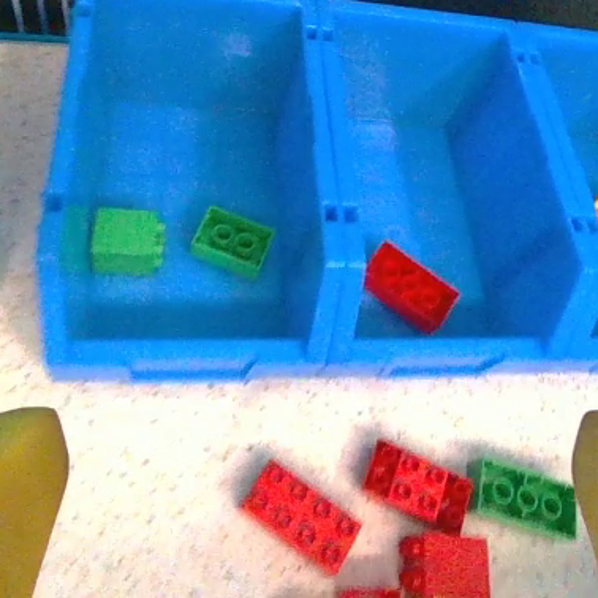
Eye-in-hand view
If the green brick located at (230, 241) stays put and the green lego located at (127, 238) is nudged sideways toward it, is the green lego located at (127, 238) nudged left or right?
Right

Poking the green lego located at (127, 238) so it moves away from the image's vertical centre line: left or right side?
Right

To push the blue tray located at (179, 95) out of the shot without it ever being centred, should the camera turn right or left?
Right

